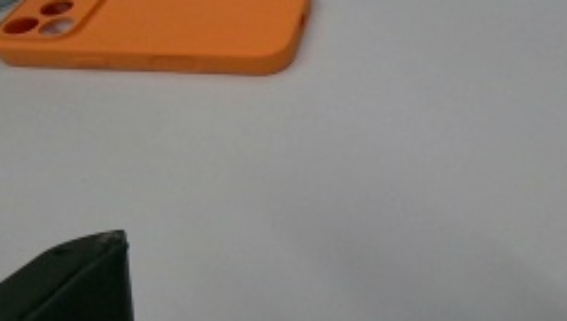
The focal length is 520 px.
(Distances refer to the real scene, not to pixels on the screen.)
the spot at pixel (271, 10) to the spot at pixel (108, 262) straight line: 205 mm
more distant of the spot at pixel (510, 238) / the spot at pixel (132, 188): the spot at pixel (132, 188)
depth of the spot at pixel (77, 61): 265 mm
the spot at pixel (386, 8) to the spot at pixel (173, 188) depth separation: 74 mm
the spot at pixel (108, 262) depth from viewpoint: 81 mm
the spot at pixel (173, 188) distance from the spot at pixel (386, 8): 151 mm
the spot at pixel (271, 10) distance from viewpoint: 264 mm
